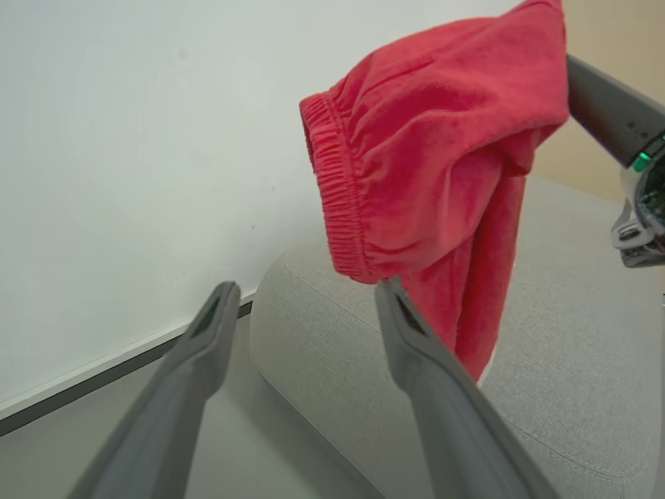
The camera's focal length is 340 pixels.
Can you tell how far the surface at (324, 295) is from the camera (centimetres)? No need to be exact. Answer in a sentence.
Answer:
Along the camera's viewing axis, the surface at (324, 295) is 50 centimetres out.
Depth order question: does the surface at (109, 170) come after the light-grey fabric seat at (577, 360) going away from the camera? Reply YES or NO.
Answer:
YES
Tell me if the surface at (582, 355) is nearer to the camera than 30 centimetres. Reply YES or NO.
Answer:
NO
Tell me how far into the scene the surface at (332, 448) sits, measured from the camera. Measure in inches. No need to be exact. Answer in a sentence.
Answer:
The depth of the surface at (332, 448) is 22 inches.
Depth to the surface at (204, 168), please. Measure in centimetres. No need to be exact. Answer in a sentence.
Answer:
From where the picture was taken, the surface at (204, 168) is about 63 centimetres away.
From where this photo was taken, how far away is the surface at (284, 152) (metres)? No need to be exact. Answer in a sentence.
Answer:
From the lens, the surface at (284, 152) is about 0.78 metres away.
